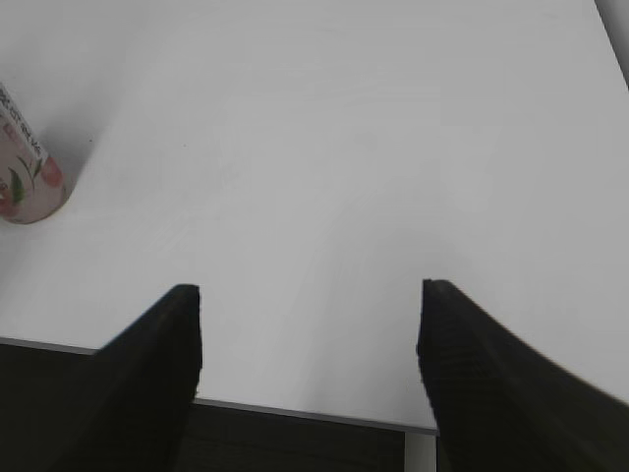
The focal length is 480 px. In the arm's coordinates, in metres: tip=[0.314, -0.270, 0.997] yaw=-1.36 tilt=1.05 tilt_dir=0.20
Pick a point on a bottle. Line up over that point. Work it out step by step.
Bottle: pixel (33, 191)
Where the gripper would land: (295, 469)
Error right in the picture ≈ -0.218 m
Error up in the picture ≈ 0.205 m
Picture right, in the arm's axes = (cos(yaw), sin(yaw)) = (cos(-1.36), sin(-1.36)) = (0.209, -0.978)
Picture up, in the arm's axes = (-sin(yaw), cos(yaw)) = (0.978, 0.209)
Move = error right × picture right + error up × picture up = -0.218 × (0.209, -0.978) + 0.205 × (0.978, 0.209) = (0.155, 0.256) m
Target = tip + move = (0.314, -0.270) + (0.155, 0.256) = (0.469, -0.014) m
Length of the move = √(0.155² + 0.256²) = 0.299 m
Lined up to begin with (within 0.02 m)? 0.299 ≥ 0.02, so no
